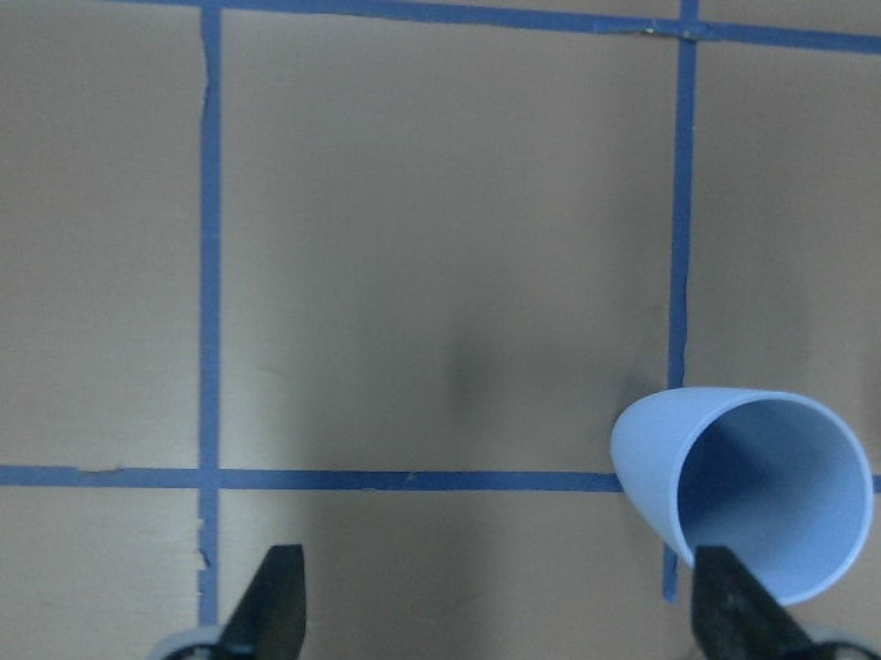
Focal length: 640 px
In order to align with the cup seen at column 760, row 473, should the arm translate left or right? right
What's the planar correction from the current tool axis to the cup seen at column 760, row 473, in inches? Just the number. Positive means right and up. (6.3, -1.5)
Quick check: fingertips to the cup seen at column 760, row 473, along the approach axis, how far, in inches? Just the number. 7.1
